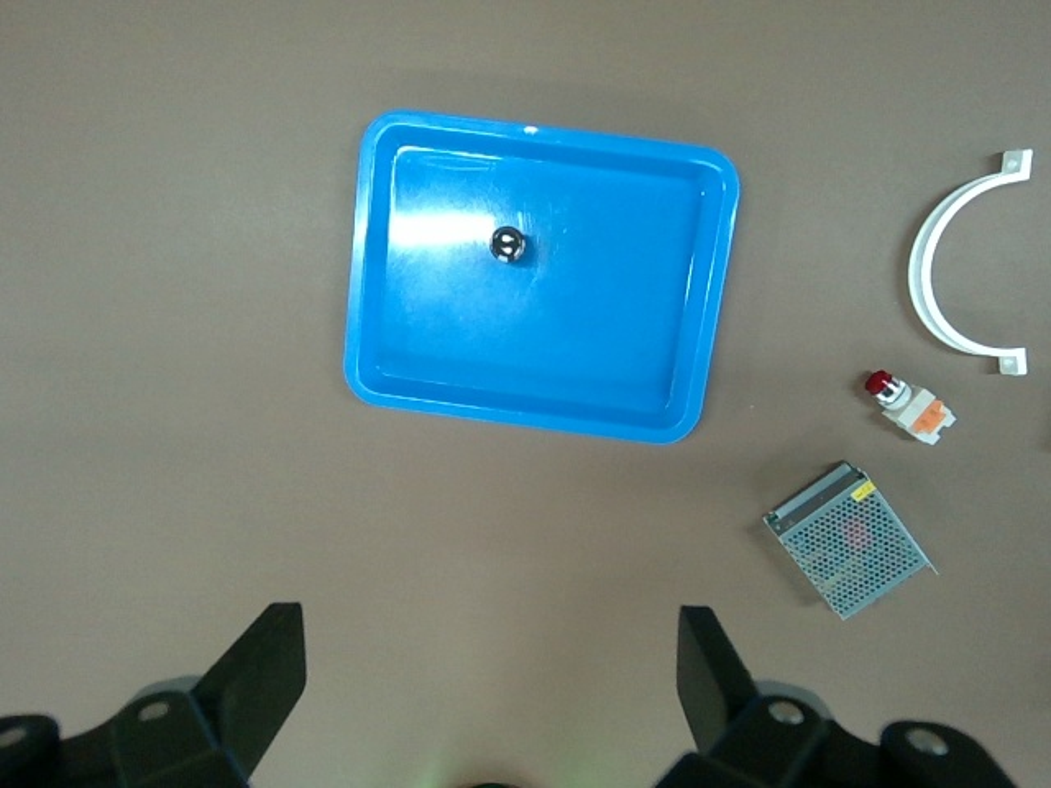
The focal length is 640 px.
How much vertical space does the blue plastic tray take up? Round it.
4 cm
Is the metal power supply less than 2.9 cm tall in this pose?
No
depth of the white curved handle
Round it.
55 cm
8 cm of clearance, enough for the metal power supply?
No
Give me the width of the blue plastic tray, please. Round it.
33 cm
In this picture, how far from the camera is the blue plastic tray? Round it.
60 cm
